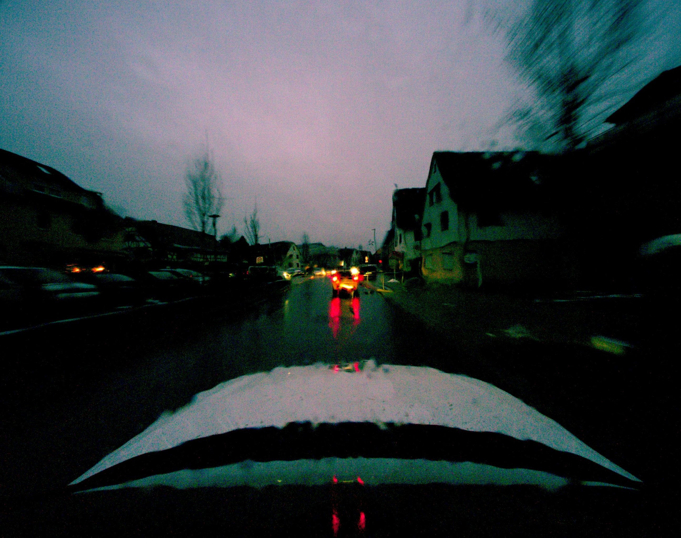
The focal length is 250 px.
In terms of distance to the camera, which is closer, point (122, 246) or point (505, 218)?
point (505, 218)

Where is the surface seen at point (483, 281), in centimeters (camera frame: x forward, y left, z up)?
(1571, -852, -86)

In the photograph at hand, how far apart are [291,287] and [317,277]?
3108cm

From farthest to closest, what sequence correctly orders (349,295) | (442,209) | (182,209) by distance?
(442,209), (349,295), (182,209)

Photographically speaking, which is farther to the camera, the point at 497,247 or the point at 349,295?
the point at 497,247

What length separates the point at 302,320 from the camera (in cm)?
758

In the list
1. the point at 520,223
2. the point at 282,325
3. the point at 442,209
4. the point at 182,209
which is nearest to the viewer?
the point at 282,325

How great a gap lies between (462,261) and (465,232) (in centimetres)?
181

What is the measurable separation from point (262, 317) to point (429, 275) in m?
17.0

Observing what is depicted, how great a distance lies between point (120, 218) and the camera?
26734 mm

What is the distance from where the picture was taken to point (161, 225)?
153 feet

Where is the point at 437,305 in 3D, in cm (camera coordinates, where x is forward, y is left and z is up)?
(961, -348, -140)

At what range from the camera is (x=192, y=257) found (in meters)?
48.7

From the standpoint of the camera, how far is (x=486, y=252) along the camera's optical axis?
52.0ft

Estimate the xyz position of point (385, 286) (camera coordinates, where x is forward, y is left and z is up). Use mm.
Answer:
(17834, -2795, -1316)

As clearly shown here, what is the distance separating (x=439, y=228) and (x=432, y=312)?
1233 centimetres

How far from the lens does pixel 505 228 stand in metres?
15.7

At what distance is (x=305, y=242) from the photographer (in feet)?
145

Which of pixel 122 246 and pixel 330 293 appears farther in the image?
pixel 122 246

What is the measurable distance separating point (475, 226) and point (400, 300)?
27.0 ft

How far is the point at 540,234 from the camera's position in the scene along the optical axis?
1579cm

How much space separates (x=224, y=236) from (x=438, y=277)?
1981 centimetres

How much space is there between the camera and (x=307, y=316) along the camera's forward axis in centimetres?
824
